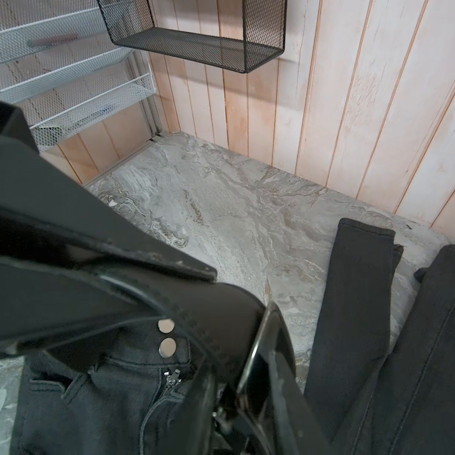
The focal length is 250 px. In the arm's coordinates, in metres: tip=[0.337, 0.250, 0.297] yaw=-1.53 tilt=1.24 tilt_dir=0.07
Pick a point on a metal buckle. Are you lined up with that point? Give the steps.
Metal buckle: at (260, 346)
Where the gripper would land if it went straight down: (262, 452)
Gap right in the picture ≈ 0.006 m
Gap up in the picture ≈ 0.003 m
Picture right, in the arm's axes = (cos(yaw), sin(yaw)) = (cos(-1.53), sin(-1.53)) = (0.041, -0.999)
Picture up, in the arm's axes = (-sin(yaw), cos(yaw)) = (0.999, 0.041)
Move = gap right * picture right + gap up * picture up = 0.006 * (0.041, -0.999) + 0.003 * (0.999, 0.041) = (0.003, -0.006) m
Goal = tip + move = (0.337, 0.250) + (0.003, -0.006) = (0.340, 0.244) m
Distance to move = sqrt(0.003^2 + (-0.006)^2) = 0.007 m
Lined up (within 0.02 m)? 0.007 < 0.02, so yes
